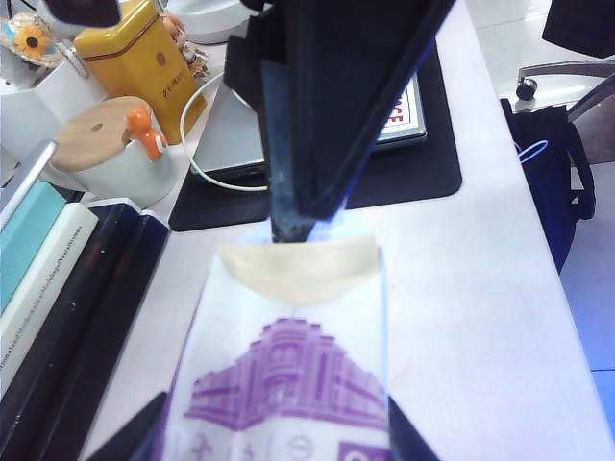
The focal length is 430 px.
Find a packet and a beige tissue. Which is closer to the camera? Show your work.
Packet: pixel (289, 385), depth: about 8.9 cm
Beige tissue: pixel (299, 270), depth: about 11.3 cm
Depths: 8.9 < 11.3
Answer: packet
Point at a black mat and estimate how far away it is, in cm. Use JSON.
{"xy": [423, 173], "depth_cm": 36.8}
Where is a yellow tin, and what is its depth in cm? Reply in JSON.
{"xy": [135, 58], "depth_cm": 44.4}
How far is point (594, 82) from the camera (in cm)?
156.0
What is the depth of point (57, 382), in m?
0.296
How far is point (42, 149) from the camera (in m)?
0.375
